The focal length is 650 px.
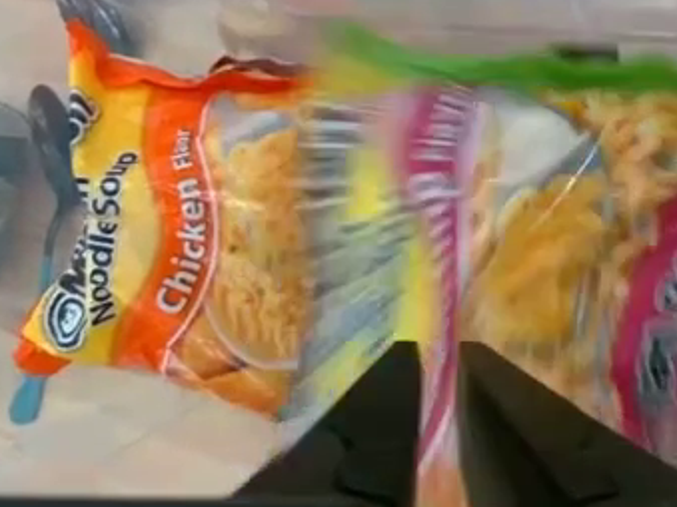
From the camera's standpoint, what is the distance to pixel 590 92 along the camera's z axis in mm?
166

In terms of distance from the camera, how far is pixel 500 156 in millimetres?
176

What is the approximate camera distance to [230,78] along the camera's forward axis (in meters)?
0.235

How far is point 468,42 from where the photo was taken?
25.5 centimetres

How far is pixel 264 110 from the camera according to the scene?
0.725 ft

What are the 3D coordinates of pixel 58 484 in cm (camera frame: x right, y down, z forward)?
(-16.5, 13.7, 39.3)

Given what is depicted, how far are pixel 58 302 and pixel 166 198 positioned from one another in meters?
0.054

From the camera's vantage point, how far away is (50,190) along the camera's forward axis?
1.225 ft

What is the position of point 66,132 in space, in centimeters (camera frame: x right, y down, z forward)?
(-14.6, -6.6, 36.0)

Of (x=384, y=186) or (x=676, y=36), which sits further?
(x=676, y=36)

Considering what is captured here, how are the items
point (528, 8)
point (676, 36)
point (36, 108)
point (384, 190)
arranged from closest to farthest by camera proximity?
point (384, 190) → point (676, 36) → point (528, 8) → point (36, 108)

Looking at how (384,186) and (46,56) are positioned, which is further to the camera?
(46,56)

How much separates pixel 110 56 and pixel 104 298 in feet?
0.291

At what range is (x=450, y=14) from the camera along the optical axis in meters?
0.257

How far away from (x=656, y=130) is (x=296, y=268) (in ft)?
0.381

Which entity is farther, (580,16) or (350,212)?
(580,16)

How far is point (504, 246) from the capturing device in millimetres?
173

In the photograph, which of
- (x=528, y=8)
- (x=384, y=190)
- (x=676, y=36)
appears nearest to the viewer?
(x=384, y=190)

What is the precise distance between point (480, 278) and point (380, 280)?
33 millimetres

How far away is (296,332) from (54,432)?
241 mm

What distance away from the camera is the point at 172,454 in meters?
0.350

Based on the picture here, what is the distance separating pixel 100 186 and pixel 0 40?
0.227 m

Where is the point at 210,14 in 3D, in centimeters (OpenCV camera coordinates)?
(-6.0, -11.4, 31.3)
